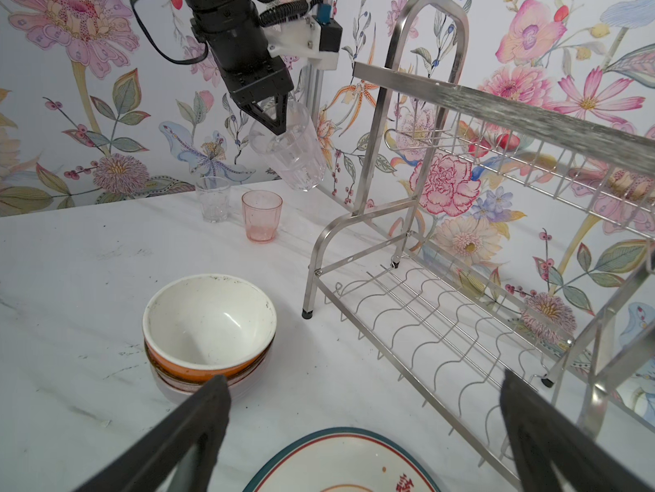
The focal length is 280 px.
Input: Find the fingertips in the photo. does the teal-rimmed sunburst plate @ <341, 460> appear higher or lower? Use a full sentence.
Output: The teal-rimmed sunburst plate @ <341, 460> is lower in the photo.
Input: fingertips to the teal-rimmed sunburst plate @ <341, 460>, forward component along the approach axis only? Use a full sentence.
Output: Moving straight along its axis, the tool tip reaches the level of the teal-rimmed sunburst plate @ <341, 460> after 9 centimeters.
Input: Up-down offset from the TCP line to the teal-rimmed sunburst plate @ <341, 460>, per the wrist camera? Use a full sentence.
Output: In the end effector frame, the vertical misalignment between the approach axis and the teal-rimmed sunburst plate @ <341, 460> is 22 centimeters down.
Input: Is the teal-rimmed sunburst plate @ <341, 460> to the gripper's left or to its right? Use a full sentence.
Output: From the hand's current position, the teal-rimmed sunburst plate @ <341, 460> is to the left.
